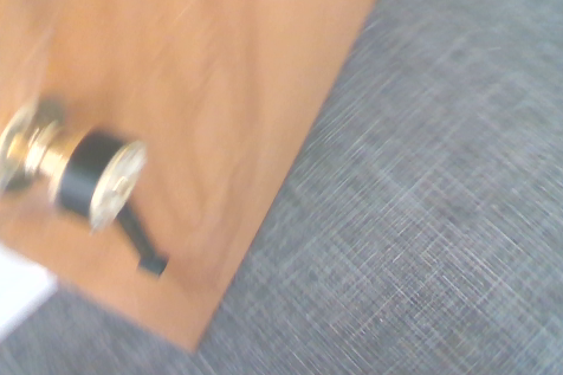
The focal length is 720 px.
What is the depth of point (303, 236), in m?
1.326
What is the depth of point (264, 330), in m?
1.273
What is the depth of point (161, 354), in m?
1.268
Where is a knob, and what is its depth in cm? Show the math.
Position in the image: (91, 170)
Opposite edges: (75, 214), (116, 137)
Size in the image = √((116 − 75)² + (214 − 137)²) = 87 px
Real size ≈ 4.7 cm
Depth = focal length × real size / size in the image = 720 × 4.7 / 87 = 38.9 cm
